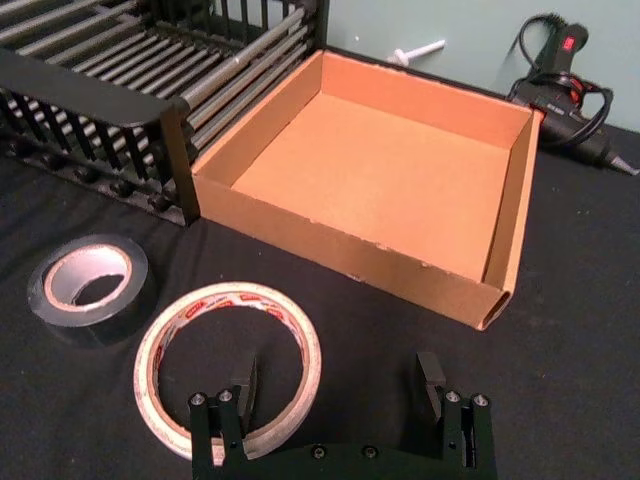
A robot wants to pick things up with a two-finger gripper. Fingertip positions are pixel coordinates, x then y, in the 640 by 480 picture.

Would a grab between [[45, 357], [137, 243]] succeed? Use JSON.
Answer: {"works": false, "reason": "blocked"}

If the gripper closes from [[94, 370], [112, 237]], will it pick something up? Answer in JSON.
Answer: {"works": false, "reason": "blocked"}

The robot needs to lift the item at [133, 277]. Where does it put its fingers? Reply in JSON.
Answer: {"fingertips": [[29, 318], [172, 279]]}

